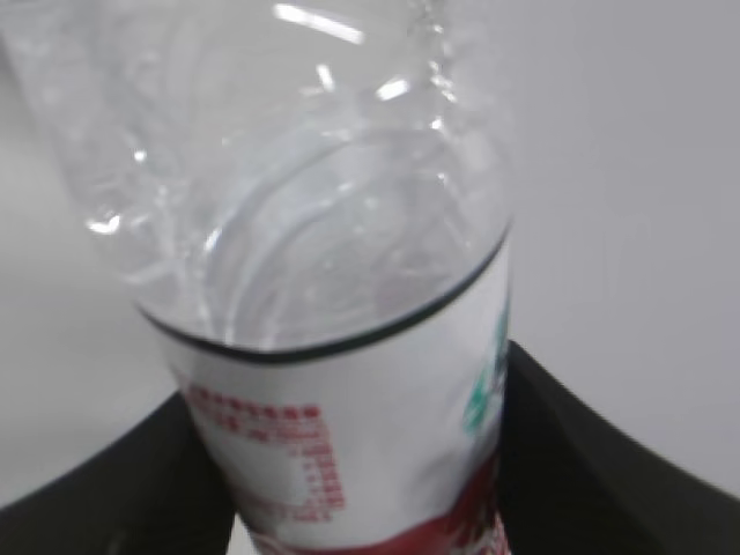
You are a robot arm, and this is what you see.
Please compare the spot at column 213, row 434 and the spot at column 28, row 347 and say which is nearer to the camera. the spot at column 213, row 434
Estimate, in the real 3D scene, the distance from the spot at column 614, row 242 to the spot at column 533, row 458. 265 mm
For the spot at column 614, row 242 and the spot at column 533, row 458, whose distance to the camera is larger? the spot at column 614, row 242
What is the distance between the camera and the spot at column 6, row 281? 223 mm
Estimate the distance between the camera and the spot at column 703, row 142. 310 mm
Tell me the distance from the viewpoint to the spot at column 631, row 384. 306 mm
